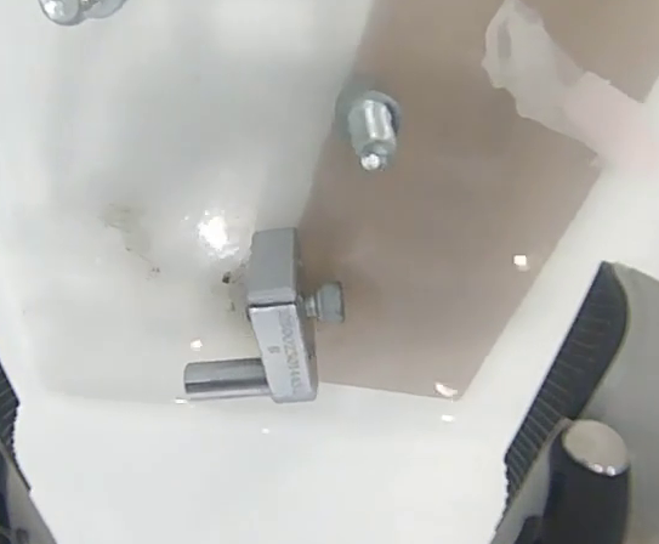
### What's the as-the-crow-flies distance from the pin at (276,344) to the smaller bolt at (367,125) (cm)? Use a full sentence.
The segment joining the pin at (276,344) and the smaller bolt at (367,125) has a length of 4.9 cm.

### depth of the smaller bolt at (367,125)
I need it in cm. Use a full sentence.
The smaller bolt at (367,125) lies at roughly 11.3 cm from the camera.

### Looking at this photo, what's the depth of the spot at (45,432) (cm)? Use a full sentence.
From the viewpoint of this photo, the spot at (45,432) is 18.3 cm away.

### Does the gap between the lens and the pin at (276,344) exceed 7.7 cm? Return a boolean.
True

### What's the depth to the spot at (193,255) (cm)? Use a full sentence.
The spot at (193,255) is at a depth of 14.2 cm.

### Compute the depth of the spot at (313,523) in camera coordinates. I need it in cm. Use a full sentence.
The z-distance from the camera to the spot at (313,523) is 23.2 cm.

